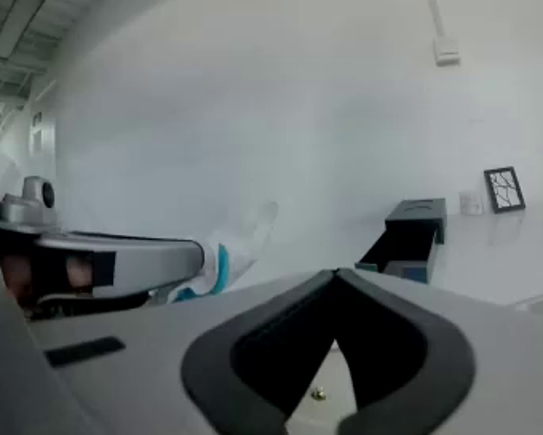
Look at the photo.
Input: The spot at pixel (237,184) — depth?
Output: Approx. 1023mm
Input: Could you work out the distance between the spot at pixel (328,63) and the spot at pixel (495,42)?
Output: Approx. 645mm
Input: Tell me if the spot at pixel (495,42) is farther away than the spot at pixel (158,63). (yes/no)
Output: No
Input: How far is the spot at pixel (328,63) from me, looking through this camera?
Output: Approx. 739mm
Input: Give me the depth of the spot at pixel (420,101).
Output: Approx. 635mm
